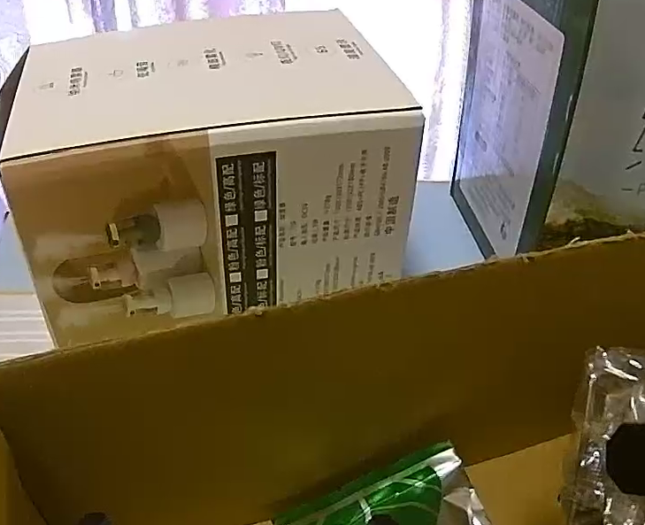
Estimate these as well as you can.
Query: For this image, is pixel (299, 455) less than 5 in away from the camera?
Result: no
Query: which of pixel (129, 367) and pixel (185, 33) does the camera see from farther away
Answer in a sentence.
Result: Between pixel (129, 367) and pixel (185, 33), the one lying at greater depth is pixel (185, 33).
Query: Between pixel (314, 19) and pixel (441, 61), which is nearer the lens? Answer in a sentence.
Result: Looking at pixel (441, 61) and pixel (314, 19), the camera sits closer to pixel (314, 19).
Query: Let me know whether pixel (175, 206) is farther from the camera than 6 in.
Result: yes
Query: Tell me how far into the scene pixel (466, 283) sits, measured from the camera. Answer in a sentence.
Result: Looking through the camera, pixel (466, 283) is about 8.1 in away.
Query: Based on this photo, what's the distance between pixel (441, 61) and pixel (129, 367)? Answer in a sentence.
Result: distance from pixel (441, 61) to pixel (129, 367) is roughly 48.0 in
